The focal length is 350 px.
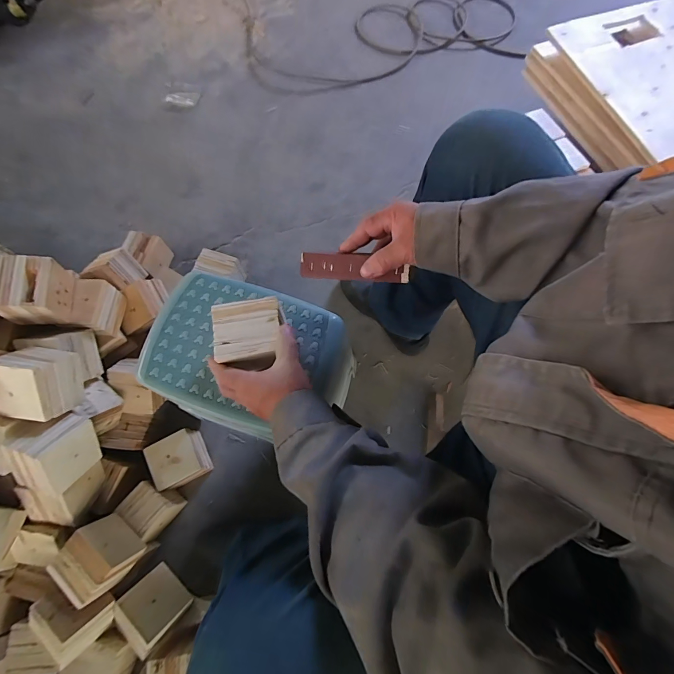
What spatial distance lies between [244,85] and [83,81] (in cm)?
53.6

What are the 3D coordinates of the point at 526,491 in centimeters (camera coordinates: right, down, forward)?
(12.0, 9.8, 22.6)

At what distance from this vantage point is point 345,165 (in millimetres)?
1044

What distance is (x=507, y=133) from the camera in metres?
0.458

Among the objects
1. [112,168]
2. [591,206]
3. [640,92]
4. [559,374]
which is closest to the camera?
[559,374]

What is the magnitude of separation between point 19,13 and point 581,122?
187.3 centimetres

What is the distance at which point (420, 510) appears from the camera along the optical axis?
276mm

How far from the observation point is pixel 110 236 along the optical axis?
1.006m

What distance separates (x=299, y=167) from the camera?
1064 millimetres

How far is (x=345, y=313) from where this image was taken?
0.912 meters

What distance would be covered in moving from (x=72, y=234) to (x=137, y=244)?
0.283 metres

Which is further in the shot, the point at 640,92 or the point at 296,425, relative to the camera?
the point at 640,92

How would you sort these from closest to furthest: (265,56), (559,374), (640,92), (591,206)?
(559,374)
(591,206)
(640,92)
(265,56)

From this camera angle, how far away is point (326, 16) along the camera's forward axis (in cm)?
130.0

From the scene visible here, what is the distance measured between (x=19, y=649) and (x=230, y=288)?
2.680ft

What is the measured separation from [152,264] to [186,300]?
1.343 feet

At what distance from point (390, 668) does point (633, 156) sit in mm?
1139

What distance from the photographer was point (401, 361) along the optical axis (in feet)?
2.864

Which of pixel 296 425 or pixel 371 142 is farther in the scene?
pixel 371 142

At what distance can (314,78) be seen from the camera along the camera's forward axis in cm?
119.6

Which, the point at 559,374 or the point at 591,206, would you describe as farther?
the point at 591,206

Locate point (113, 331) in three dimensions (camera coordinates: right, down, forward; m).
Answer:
(-0.464, -0.011, 0.736)

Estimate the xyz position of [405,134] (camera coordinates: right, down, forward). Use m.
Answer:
(0.219, -0.642, 1.126)
